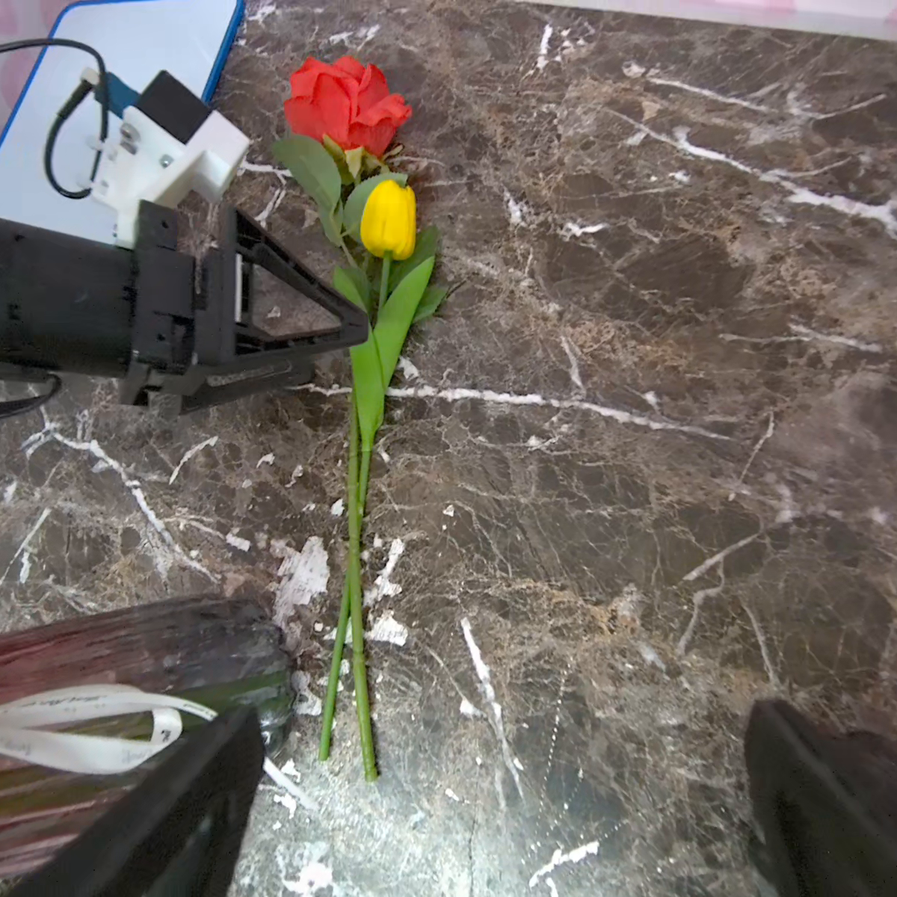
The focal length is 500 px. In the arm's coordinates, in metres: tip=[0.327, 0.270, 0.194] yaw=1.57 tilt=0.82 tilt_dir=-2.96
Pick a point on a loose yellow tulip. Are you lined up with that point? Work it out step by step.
Loose yellow tulip: at (387, 219)
Going straight down, the gripper lands at: (560, 677)
Offset right in the picture ≈ -0.099 m
Offset up in the picture ≈ 0.251 m
Picture right, in the arm's axes = (cos(yaw), sin(yaw)) = (cos(1.57), sin(1.57)) = (0.001, 1.000)
Picture up, in the arm's axes = (-sin(yaw), cos(yaw)) = (-1.000, 0.001)
Move = offset right × picture right + offset up × picture up = -0.099 × (0.001, 1.000) + 0.251 × (-1.000, 0.001) = (-0.251, -0.099) m
New position = tip + move = (0.327, 0.270) + (-0.251, -0.099) = (0.076, 0.171) m
Distance to move = √((-0.251)² + (-0.099)²) = 0.270 m
Lined up (within 0.02 m)? 0.270 ≥ 0.02, so no
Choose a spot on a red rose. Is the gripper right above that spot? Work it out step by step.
Red rose: at (345, 105)
Going straight down, the gripper lands at: (560, 677)
Offset right in the picture ≈ -0.127 m
Offset up in the picture ≈ 0.326 m
Picture right, in the arm's axes = (cos(yaw), sin(yaw)) = (cos(1.57), sin(1.57)) = (0.001, 1.000)
Picture up, in the arm's axes = (-sin(yaw), cos(yaw)) = (-1.000, 0.001)
Move = offset right × picture right + offset up × picture up = -0.127 × (0.001, 1.000) + 0.326 × (-1.000, 0.001) = (-0.326, -0.127) m
New position = tip + move = (0.327, 0.270) + (-0.326, -0.127) = (0.001, 0.143) m
Distance to move = √((-0.326)² + (-0.127)²) = 0.350 m
Lined up (within 0.02 m)? 0.350 ≥ 0.02, so no
